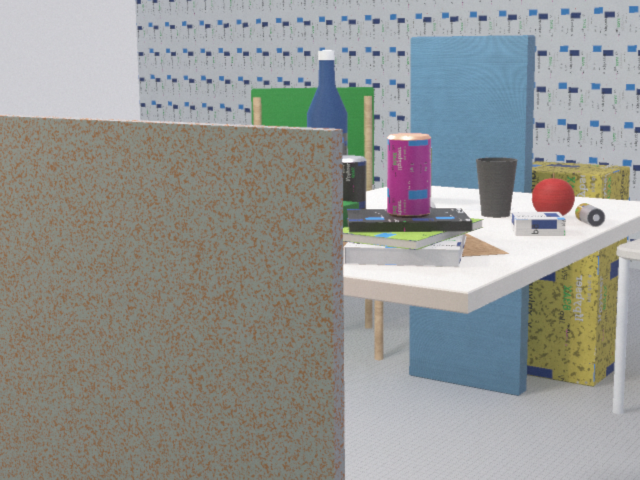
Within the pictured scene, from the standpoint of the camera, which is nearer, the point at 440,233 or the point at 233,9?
the point at 440,233

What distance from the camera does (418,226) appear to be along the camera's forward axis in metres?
1.550

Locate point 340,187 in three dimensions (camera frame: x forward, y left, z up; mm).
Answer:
(1054, -21, 53)

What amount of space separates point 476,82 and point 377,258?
1.532 meters

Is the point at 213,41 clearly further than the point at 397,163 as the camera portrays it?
Yes

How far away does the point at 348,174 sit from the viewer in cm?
176.8

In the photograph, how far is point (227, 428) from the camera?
3.845 ft

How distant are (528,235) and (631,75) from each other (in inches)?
121.19

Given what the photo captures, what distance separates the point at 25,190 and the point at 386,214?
0.563 metres

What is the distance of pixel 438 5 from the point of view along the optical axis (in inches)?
203.90

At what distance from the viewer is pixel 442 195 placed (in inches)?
86.29

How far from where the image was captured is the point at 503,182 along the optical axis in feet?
6.200

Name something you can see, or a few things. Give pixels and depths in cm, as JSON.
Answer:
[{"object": "battery", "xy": [590, 214], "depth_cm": 179.6}, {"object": "cup", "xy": [496, 185], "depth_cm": 189.1}]

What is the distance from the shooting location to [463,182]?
299.9 cm

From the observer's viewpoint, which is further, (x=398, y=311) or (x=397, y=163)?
(x=398, y=311)

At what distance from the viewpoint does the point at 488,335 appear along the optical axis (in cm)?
303.2

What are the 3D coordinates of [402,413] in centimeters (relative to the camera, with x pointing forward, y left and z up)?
(288.4, -22.6, -47.6)

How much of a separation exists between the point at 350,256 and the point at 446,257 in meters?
0.138
